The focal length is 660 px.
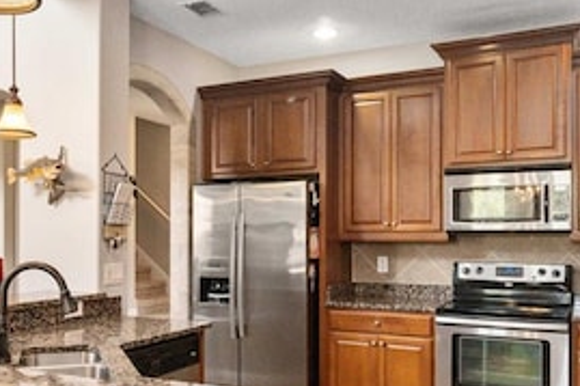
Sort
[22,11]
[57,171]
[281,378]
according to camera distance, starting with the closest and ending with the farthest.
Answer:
[22,11], [57,171], [281,378]

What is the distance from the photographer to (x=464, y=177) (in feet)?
14.9

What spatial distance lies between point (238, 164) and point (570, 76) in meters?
2.21

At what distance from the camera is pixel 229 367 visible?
460 centimetres

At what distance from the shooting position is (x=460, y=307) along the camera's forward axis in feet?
14.2

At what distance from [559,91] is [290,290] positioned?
2072 millimetres

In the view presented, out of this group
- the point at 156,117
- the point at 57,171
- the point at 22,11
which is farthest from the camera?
the point at 156,117

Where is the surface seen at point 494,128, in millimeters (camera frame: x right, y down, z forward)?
(1278, -394, 4416)

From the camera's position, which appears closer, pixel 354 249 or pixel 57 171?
pixel 57 171

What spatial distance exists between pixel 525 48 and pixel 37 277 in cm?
340

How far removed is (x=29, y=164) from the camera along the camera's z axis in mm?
3902

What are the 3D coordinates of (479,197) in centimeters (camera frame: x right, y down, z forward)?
(121, 4, 447)

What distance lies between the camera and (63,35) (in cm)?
387

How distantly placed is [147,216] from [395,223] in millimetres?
3481

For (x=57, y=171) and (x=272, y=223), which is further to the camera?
(x=272, y=223)

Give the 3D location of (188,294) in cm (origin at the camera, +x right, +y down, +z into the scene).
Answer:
(-77, 77, 490)

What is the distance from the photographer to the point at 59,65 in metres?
3.89

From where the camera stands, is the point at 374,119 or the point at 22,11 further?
the point at 374,119

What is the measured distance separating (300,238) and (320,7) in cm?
149

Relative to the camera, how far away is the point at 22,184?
3.93m

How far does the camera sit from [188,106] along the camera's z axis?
5017 millimetres

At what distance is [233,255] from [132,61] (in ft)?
4.89

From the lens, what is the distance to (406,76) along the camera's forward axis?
475 centimetres
